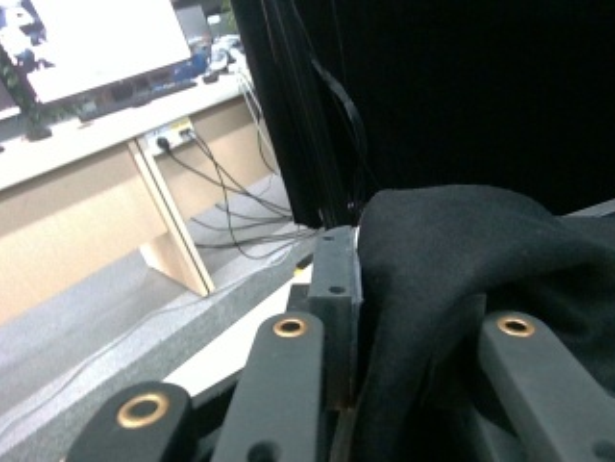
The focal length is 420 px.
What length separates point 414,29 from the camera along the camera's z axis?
107.9 centimetres

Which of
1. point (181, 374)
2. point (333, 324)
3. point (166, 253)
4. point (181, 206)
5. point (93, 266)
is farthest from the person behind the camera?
point (166, 253)

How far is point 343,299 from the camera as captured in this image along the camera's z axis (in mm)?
81

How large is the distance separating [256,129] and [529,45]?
1.089 meters

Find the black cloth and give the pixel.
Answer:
(473, 260)

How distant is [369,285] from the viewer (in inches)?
3.45

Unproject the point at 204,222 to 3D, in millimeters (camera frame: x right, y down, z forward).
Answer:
(-542, -46, 2270)

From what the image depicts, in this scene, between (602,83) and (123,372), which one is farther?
(123,372)

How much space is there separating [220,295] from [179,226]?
0.342 metres

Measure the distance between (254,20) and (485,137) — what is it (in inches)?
30.19

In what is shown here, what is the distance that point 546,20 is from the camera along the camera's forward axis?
854mm

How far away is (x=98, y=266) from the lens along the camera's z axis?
145.5cm

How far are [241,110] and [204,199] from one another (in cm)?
37.9

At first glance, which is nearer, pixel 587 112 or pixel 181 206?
pixel 587 112

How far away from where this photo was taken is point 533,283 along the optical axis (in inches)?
3.36

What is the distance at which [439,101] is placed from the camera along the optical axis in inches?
44.61

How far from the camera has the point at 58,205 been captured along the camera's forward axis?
1341mm

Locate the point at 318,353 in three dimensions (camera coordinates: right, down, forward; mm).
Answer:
(2, 20, 68)
